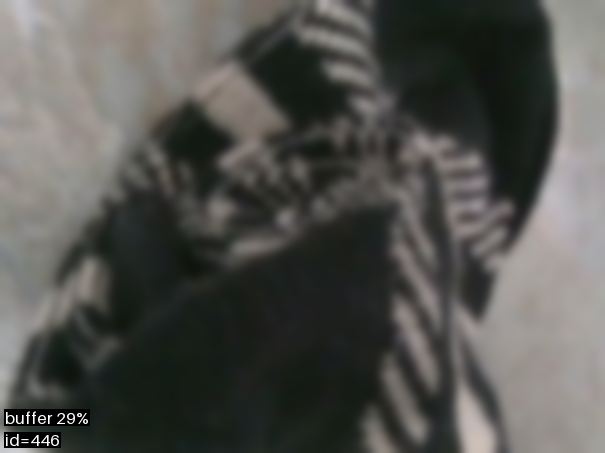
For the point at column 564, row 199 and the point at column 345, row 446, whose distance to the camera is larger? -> point at column 564, row 199
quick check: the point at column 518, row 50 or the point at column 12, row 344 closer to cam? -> point at column 12, row 344
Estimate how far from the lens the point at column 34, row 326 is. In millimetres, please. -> 128
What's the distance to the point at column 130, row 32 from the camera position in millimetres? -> 135
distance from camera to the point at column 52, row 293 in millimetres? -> 130
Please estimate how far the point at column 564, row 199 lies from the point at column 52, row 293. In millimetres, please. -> 135
